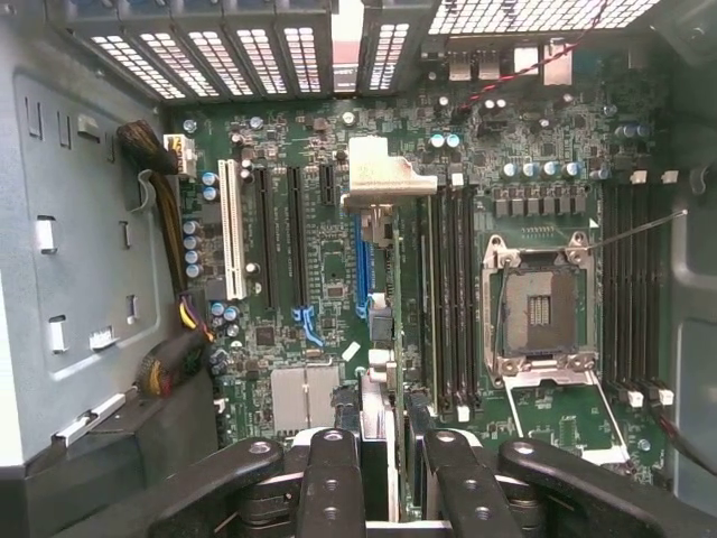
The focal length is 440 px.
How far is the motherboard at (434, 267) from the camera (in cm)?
28.8
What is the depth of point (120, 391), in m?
0.210
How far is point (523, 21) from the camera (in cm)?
23.3
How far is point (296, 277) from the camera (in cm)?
27.8
